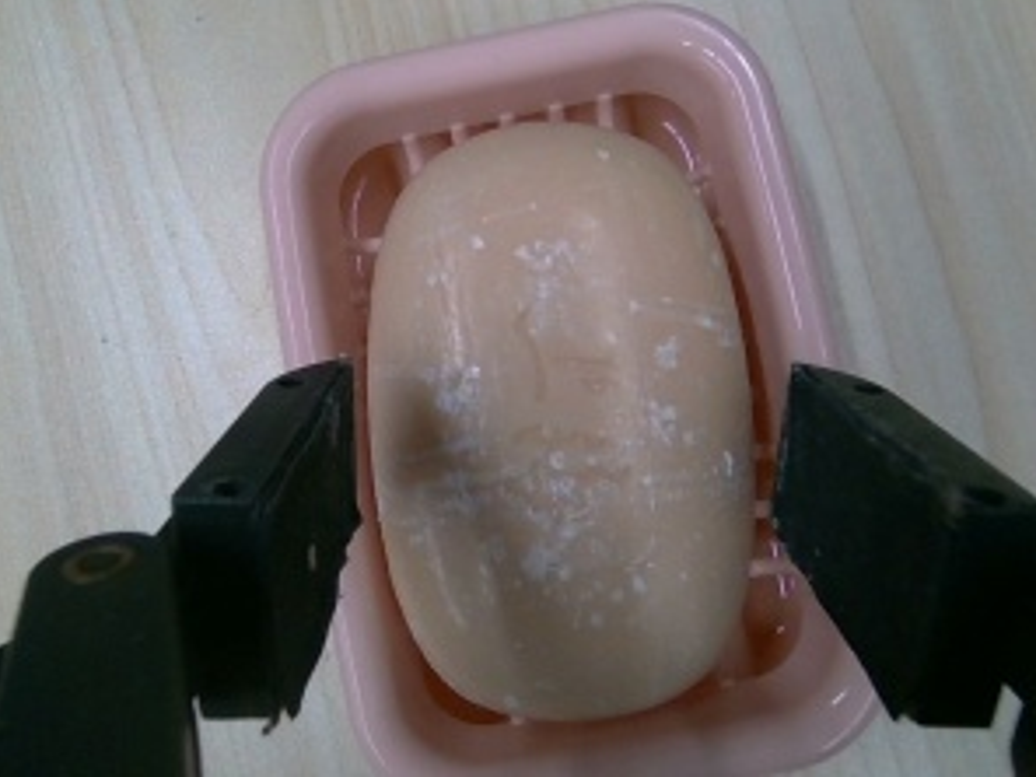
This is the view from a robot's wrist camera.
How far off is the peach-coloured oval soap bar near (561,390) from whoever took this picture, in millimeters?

The peach-coloured oval soap bar near (561,390) sits about 103 mm away.

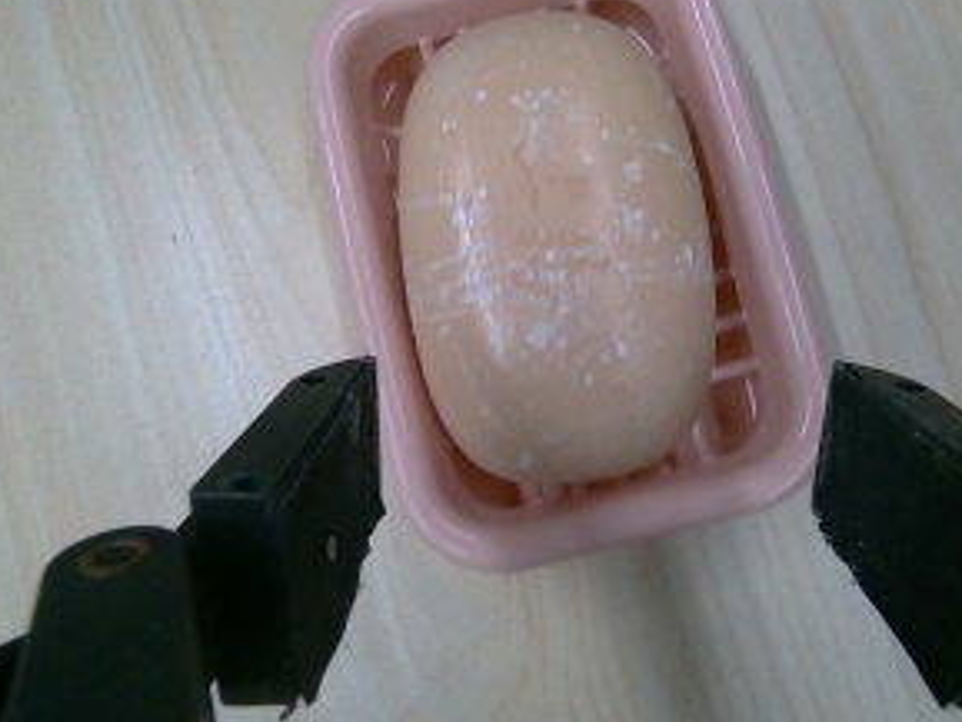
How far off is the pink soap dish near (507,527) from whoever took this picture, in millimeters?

The pink soap dish near (507,527) sits about 130 mm away.

